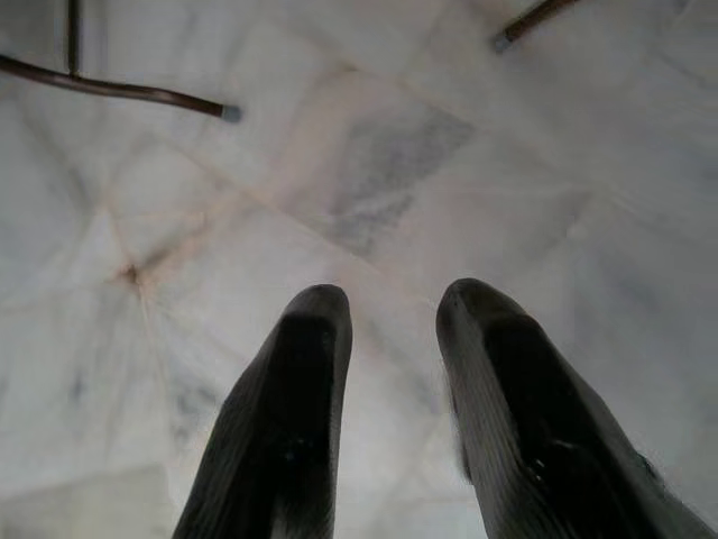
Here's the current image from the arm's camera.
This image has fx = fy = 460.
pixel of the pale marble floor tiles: x=369, y=190
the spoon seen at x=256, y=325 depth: not in the image
